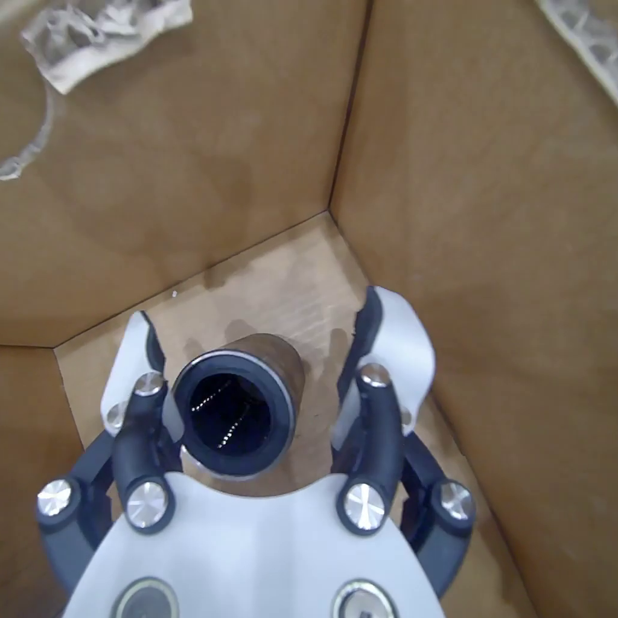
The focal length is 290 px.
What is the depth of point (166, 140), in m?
0.087
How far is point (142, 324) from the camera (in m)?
0.099
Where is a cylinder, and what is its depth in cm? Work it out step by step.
Pixel: (258, 375)
Edge pixels: (220, 349), (269, 467)
Apparent size = sqrt((269 - 220)^2 + (467 - 349)^2) = 128 px
Actual size ≈ 4.5 cm
Depth = focal length * actual size / apparent size = 290 * 4.5 / 128 = 10.2 cm
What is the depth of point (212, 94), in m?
0.079
